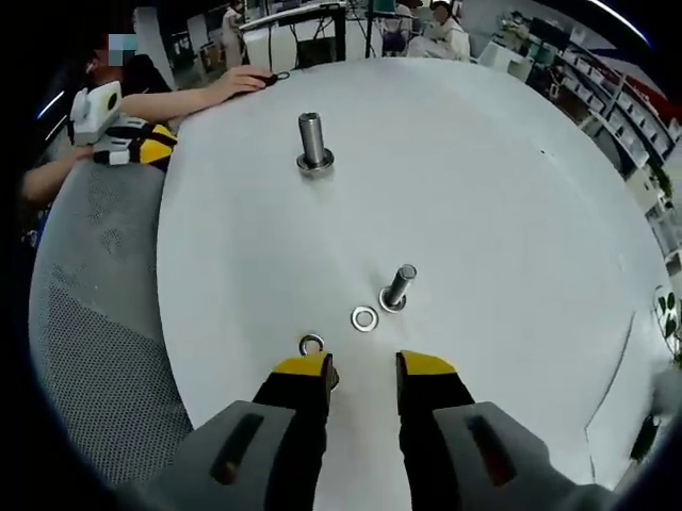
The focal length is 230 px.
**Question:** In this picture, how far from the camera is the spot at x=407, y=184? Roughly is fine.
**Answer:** I'd say 22 centimetres.

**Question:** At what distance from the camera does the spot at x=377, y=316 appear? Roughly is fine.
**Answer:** The spot at x=377, y=316 sits about 16 centimetres away.

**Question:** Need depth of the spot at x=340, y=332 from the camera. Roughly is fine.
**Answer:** About 15 centimetres from the camera.

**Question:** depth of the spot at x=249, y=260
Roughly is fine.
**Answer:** Depth: 18 centimetres.

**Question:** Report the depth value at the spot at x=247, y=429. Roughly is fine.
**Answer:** I'd say 5 centimetres.

